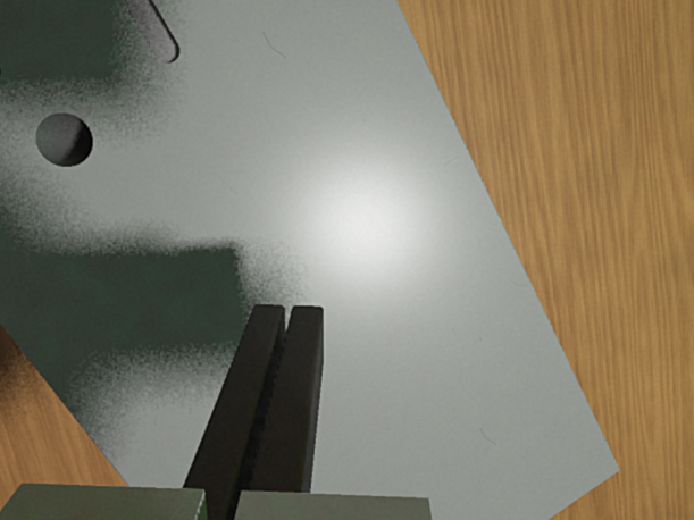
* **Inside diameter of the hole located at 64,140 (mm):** 11
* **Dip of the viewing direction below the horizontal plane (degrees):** 73
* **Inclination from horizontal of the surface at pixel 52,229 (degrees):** 0
